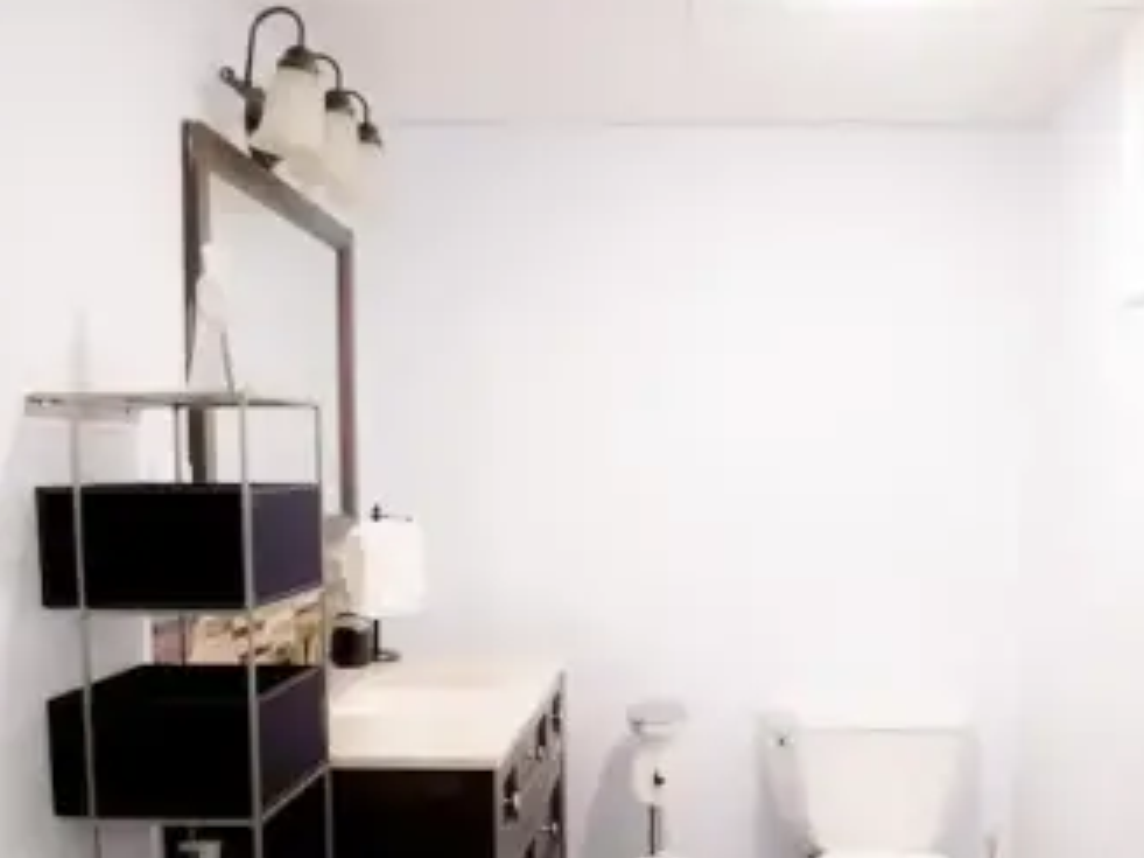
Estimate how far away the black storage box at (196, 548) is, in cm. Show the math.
Edges: (38, 546), (323, 546)
Physical size ≈ 33.4 cm
Size in the image = 323 - 38 = 285 px
Focal length ≈ 1240 px
Depth = focal length * physical size / size in the image = 1240 * 33.4 / 285 = 145.3 cm
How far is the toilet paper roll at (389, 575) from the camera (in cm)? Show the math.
Edges: (384, 516), (384, 619)
Physical size ≈ 20.5 cm
Size in the image = 619 - 516 = 103 px
Depth = focal length * physical size / size in the image = 1240 * 20.5 / 103 = 246.8 cm
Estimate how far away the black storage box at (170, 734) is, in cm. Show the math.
Edges: (48, 743), (328, 743)
Physical size ≈ 33.6 cm
Size in the image = 328 - 48 = 280 px
Depth = focal length * physical size / size in the image = 1240 * 33.6 / 280 = 148.8 cm
